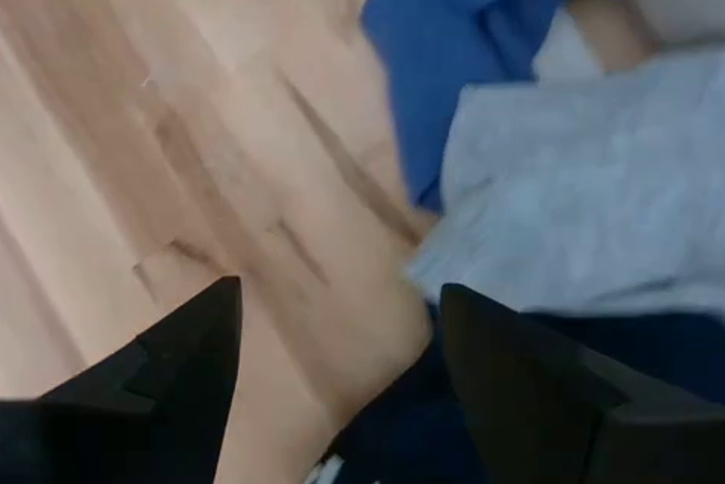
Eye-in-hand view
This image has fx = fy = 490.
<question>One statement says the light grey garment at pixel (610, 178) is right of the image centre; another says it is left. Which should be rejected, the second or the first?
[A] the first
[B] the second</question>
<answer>B</answer>
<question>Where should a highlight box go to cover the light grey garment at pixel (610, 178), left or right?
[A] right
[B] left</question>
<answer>A</answer>
